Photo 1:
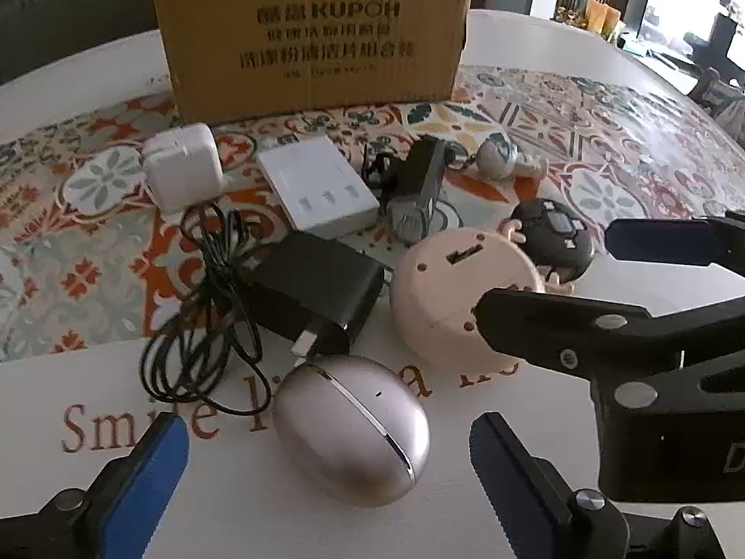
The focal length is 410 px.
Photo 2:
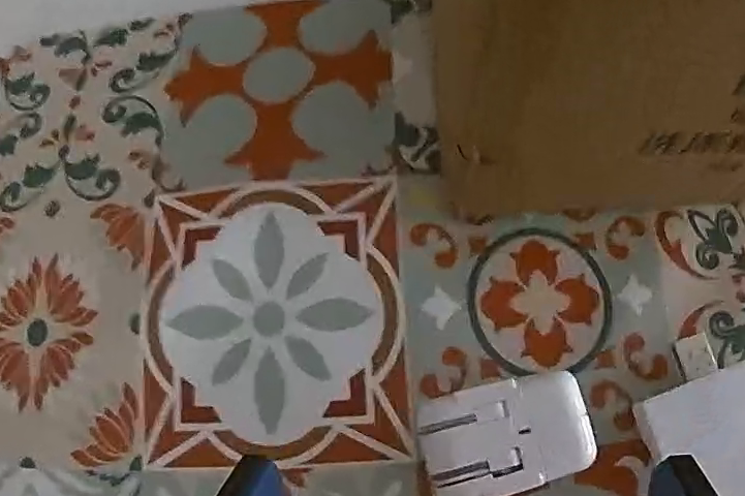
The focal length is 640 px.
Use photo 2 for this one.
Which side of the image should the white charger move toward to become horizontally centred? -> left
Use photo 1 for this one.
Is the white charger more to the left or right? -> left
